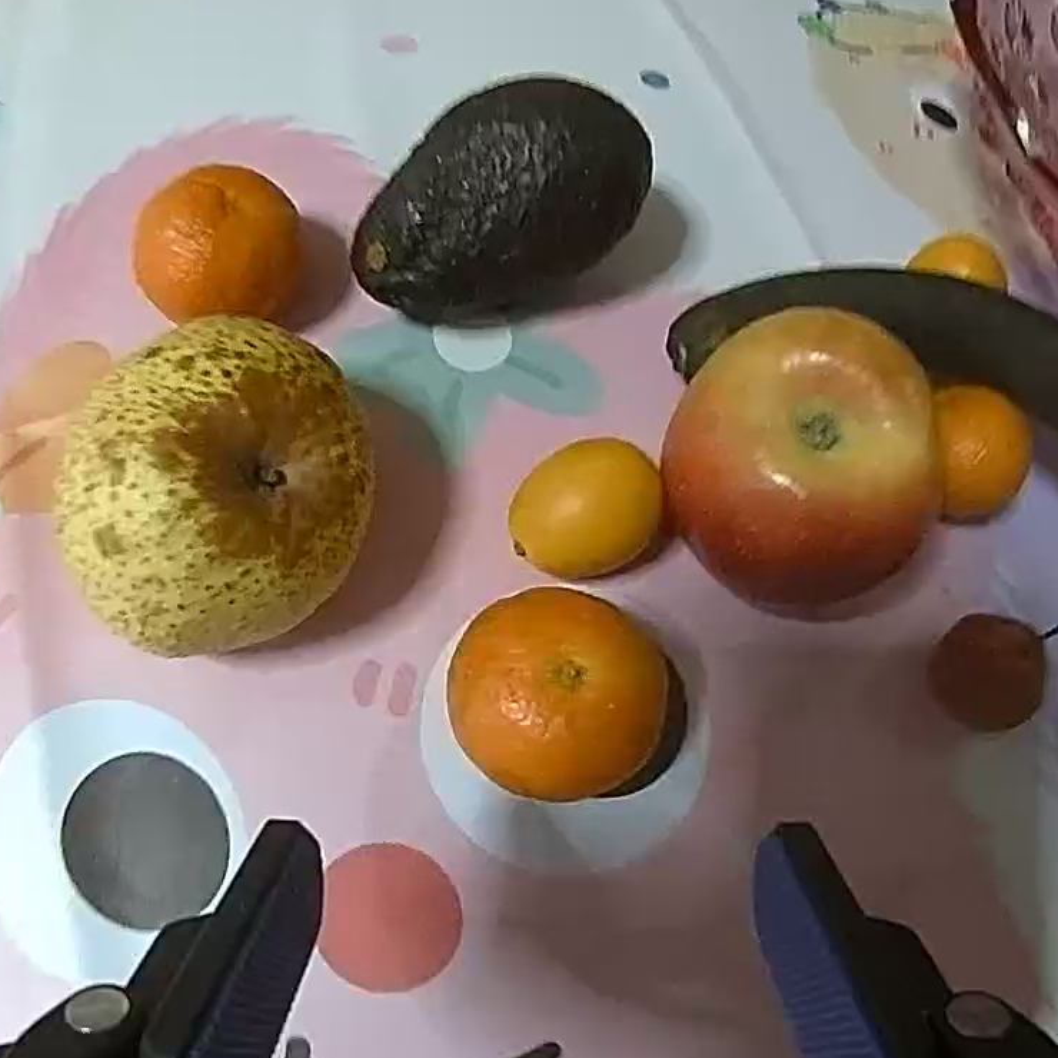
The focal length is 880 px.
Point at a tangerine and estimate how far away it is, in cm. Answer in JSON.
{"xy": [559, 695], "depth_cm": 17.1}
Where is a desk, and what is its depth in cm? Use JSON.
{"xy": [275, 23], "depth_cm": 25.0}
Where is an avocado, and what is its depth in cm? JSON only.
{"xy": [503, 195], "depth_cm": 18.8}
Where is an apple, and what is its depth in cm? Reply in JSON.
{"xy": [799, 456], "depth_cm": 17.4}
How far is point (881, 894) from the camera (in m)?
0.204
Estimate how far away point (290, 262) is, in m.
0.200
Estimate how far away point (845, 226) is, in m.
0.260
